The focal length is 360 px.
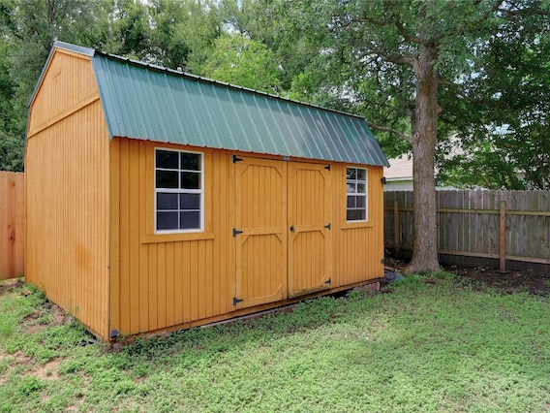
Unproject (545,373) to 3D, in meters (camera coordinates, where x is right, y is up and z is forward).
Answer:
(2.44, -1.51, 3.35)

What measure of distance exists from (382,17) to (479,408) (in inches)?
274

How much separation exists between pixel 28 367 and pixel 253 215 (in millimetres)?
2902

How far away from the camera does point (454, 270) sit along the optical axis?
800cm

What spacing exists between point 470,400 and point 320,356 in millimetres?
1312

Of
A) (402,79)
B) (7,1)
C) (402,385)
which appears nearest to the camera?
(402,385)

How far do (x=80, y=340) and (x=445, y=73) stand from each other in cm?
788

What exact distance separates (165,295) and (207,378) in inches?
47.4

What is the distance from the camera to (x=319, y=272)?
573 centimetres

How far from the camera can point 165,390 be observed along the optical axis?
2.96 metres

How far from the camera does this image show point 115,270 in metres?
3.64

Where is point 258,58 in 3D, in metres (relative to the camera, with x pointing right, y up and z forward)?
(-0.55, 4.69, 11.44)

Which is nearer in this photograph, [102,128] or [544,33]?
[102,128]

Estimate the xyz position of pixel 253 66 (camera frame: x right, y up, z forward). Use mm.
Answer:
(-695, 4400, 11310)

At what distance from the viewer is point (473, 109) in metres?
9.32

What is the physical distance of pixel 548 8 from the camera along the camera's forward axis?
5.52 metres

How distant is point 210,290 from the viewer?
14.5 ft

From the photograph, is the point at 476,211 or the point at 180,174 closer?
the point at 180,174

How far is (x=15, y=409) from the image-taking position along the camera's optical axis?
2.64 m

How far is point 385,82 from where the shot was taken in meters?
9.50

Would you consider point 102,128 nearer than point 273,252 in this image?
Yes

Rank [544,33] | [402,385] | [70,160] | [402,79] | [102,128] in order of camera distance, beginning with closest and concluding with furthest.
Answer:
[402,385], [102,128], [70,160], [544,33], [402,79]

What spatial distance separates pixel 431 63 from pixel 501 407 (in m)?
5.79
